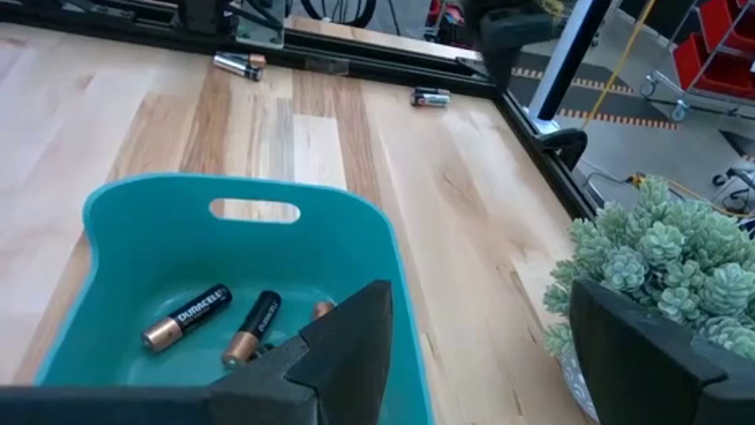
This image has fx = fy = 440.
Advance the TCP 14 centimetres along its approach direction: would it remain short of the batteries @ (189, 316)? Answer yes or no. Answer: no
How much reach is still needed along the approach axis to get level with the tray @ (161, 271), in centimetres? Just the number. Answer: 12.2
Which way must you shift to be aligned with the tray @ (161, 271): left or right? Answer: left
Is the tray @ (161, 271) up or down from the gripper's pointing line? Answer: down
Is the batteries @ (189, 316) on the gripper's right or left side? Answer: left
